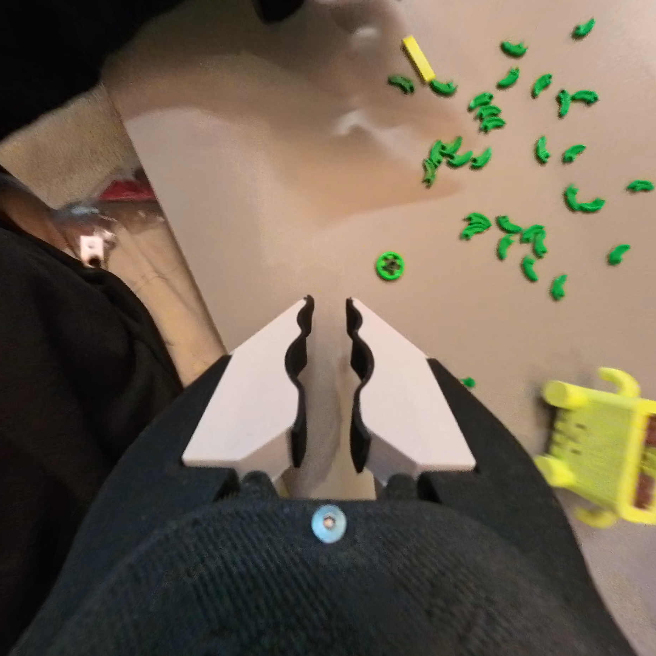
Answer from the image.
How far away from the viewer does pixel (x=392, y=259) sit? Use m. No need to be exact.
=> Looks like 0.19 m.
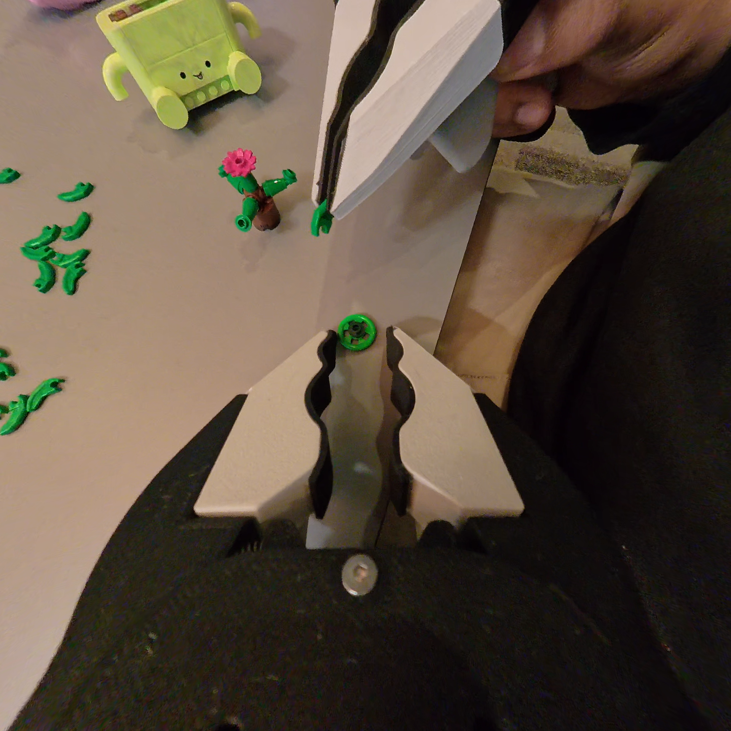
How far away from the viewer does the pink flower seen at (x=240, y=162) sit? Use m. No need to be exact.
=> Looks like 0.14 m.
